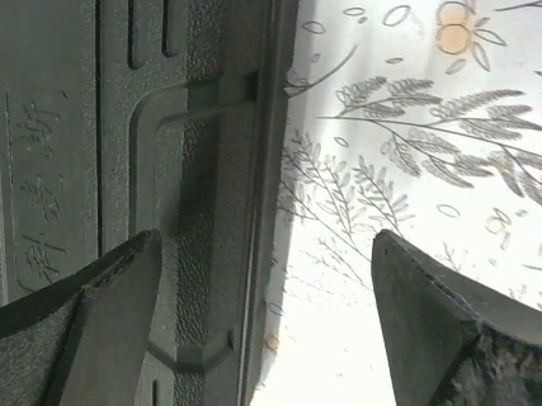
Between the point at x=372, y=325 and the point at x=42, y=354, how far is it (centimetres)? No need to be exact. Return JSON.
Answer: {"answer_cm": 16}
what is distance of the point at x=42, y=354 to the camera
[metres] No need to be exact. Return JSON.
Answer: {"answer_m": 0.07}
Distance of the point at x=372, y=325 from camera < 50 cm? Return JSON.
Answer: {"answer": true}
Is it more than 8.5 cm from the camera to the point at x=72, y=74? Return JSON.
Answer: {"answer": true}
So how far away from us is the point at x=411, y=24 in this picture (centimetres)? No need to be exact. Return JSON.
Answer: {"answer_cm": 17}
